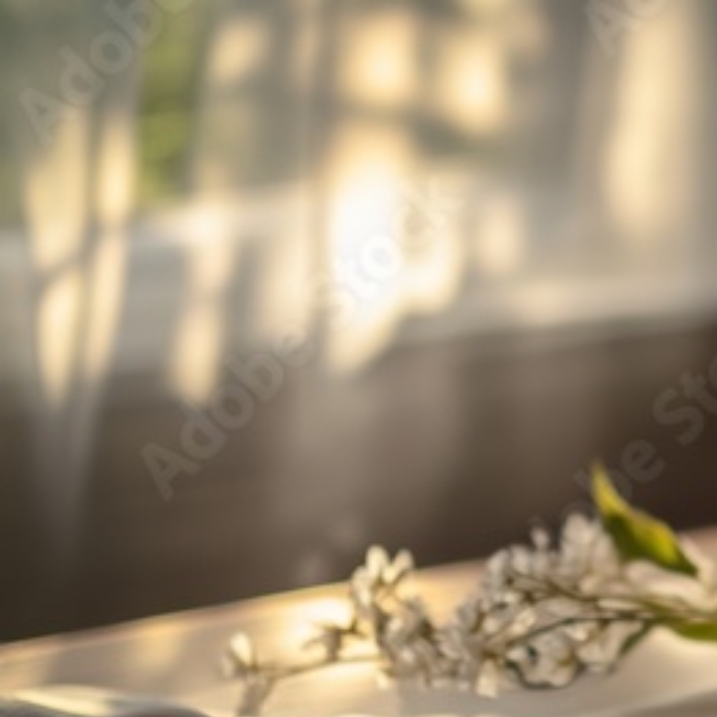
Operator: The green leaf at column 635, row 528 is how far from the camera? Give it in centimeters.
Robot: It's about 136.6 cm away.
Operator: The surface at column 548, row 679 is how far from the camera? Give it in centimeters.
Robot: It's about 132.9 cm away.
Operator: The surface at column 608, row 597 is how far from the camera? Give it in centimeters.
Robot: It's about 133.2 cm away.
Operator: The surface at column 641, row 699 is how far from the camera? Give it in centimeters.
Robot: It's about 132.3 cm away.
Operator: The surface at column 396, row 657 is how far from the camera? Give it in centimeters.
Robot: It's about 128.9 cm away.
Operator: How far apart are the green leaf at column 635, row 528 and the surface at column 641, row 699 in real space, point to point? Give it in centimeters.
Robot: It's about 7.8 cm.
